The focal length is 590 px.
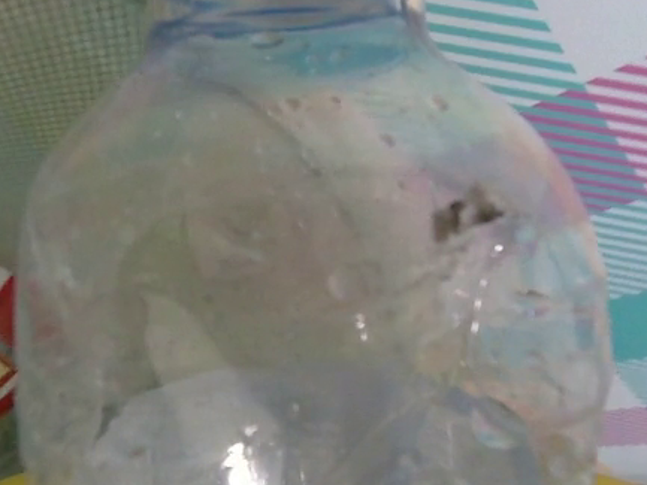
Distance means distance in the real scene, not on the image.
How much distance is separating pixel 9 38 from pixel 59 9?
0.018m

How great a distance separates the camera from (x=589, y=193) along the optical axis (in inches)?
12.63

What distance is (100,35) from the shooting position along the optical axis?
0.548 feet

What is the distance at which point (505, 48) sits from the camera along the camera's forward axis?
0.261 meters

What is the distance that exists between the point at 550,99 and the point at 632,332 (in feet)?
0.737

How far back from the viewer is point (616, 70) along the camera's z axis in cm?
26.0

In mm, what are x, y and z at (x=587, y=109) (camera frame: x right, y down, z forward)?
(124, -62, 279)

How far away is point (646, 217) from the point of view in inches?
12.89

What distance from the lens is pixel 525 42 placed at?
256mm

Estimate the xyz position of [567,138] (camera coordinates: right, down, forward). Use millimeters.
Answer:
(120, -51, 294)

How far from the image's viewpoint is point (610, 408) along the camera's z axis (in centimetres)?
52.6

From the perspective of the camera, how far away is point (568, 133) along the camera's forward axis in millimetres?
291

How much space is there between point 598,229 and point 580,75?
111 millimetres
